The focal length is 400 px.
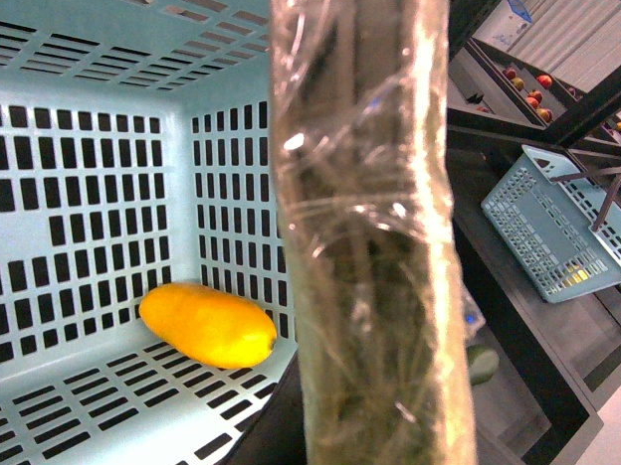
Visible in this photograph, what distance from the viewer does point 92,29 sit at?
0.198m

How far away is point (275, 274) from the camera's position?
29.4 centimetres

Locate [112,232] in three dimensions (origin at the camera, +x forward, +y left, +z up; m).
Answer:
(0.307, 0.153, 0.000)

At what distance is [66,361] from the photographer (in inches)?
11.53

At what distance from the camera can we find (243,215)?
302 mm

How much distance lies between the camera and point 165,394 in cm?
26.4

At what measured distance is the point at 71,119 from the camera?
0.274 m

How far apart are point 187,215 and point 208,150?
0.063 meters

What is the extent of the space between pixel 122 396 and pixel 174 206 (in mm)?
154

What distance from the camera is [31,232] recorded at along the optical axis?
265 millimetres

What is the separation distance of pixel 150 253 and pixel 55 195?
0.085 metres

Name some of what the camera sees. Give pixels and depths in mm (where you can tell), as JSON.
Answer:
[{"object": "mango", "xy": [207, 325], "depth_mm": 283}, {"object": "basket wall", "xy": [91, 183], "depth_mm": 289}, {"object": "film-wrapped handles", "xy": [364, 242]}]

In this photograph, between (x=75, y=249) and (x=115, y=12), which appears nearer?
(x=115, y=12)

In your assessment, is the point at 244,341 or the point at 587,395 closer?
the point at 244,341

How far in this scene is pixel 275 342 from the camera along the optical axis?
0.976 ft

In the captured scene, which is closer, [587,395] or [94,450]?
[94,450]

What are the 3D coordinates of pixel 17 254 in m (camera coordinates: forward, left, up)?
(0.262, 0.196, -0.015)

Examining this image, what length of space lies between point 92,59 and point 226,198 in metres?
0.126
